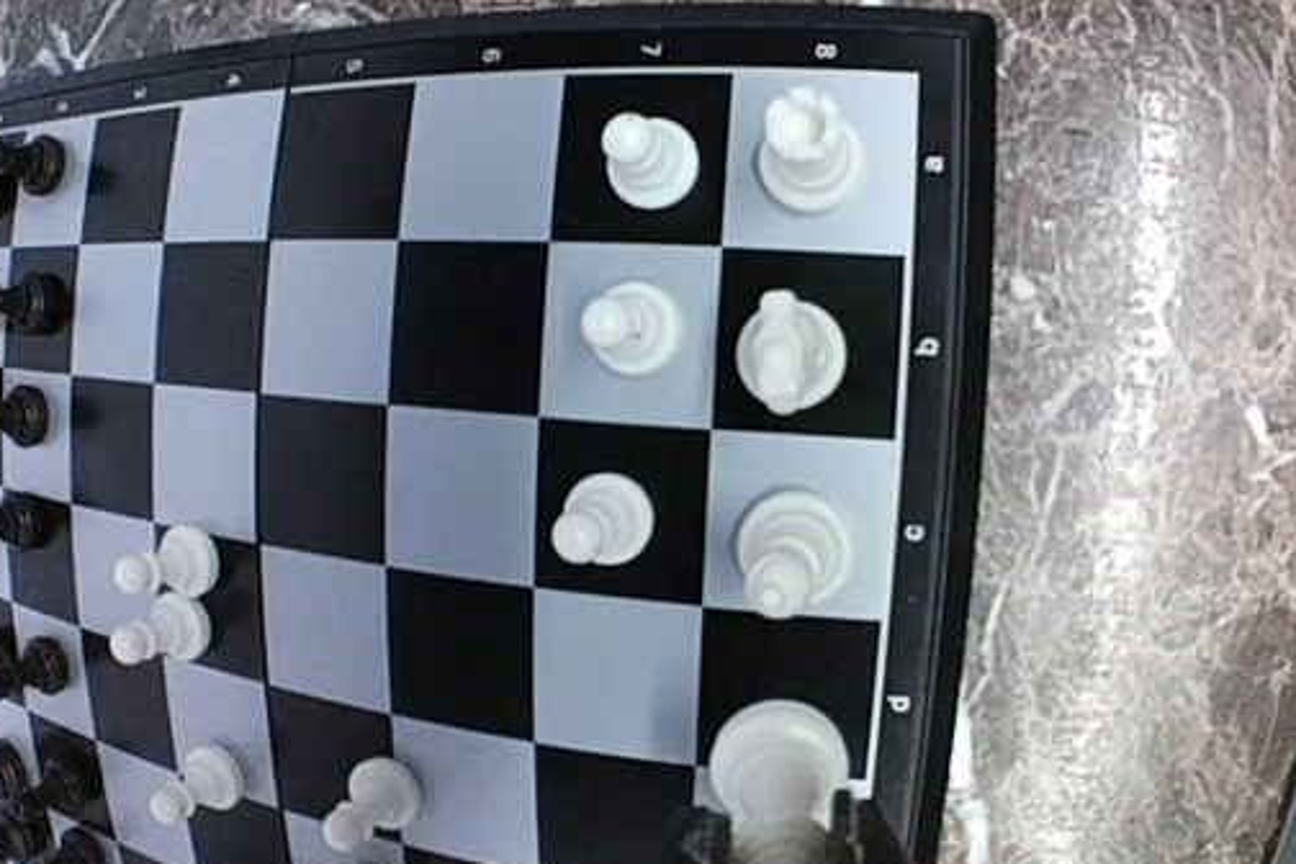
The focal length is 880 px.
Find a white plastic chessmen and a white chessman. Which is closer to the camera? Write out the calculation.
White plastic chessmen: at (793, 348), depth ~ 13.1 cm
White chessman: at (181, 567), depth ~ 15.5 cm
Comparison: 13.1 < 15.5
Closer to the camera: white plastic chessmen
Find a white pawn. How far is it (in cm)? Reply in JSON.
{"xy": [649, 150], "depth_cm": 13.4}
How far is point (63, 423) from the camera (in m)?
0.168
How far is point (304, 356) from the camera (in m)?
0.160
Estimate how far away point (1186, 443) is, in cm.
15.8
